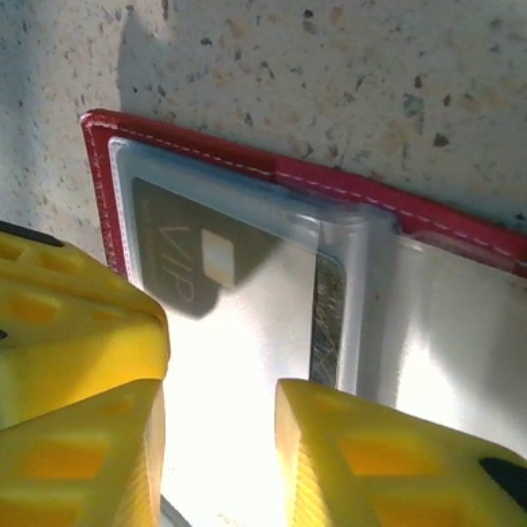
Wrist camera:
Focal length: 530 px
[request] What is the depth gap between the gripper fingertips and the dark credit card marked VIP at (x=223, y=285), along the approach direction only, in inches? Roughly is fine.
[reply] I'd say 1 inch.
